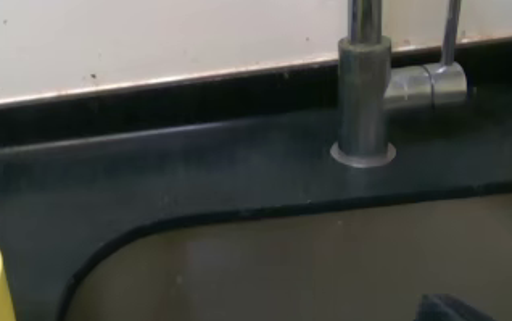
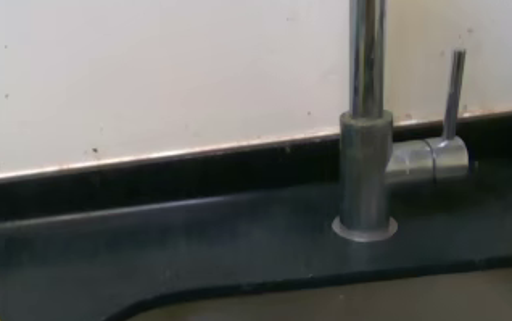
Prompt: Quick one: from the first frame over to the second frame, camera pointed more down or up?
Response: up

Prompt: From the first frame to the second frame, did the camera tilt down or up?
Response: up

